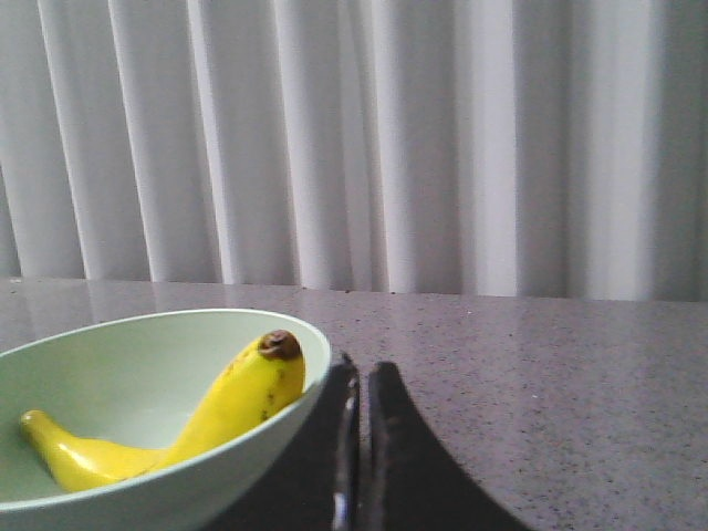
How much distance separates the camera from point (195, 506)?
18.7cm

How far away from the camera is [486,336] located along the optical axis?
0.528m

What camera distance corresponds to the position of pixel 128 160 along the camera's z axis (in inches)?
33.41

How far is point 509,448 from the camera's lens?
1.121 ft

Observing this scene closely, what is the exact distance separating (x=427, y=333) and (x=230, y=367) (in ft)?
1.151

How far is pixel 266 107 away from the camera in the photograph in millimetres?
748

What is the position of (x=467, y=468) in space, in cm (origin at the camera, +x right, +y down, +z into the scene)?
(6.5, 12.8, 32.4)

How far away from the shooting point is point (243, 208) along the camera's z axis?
78.7 centimetres

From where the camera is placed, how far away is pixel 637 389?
402 mm

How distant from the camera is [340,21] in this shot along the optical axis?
68.5 cm

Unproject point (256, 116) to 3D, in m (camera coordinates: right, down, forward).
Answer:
(-0.141, -0.190, 0.752)

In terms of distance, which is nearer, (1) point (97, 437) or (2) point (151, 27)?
(1) point (97, 437)

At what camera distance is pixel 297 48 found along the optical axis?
691 millimetres

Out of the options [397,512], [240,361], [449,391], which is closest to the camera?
[397,512]

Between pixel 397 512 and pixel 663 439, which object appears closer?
pixel 397 512

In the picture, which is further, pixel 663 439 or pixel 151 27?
pixel 151 27

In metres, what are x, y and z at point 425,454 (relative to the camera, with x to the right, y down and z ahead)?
(0.010, 0.029, 0.078)

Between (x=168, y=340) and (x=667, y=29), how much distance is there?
540 millimetres

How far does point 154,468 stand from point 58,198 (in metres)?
0.809

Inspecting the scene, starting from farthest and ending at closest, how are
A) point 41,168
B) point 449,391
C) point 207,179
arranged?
point 41,168
point 207,179
point 449,391

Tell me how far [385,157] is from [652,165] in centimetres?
29.8

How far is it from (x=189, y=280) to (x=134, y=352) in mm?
537

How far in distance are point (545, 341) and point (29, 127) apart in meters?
0.862
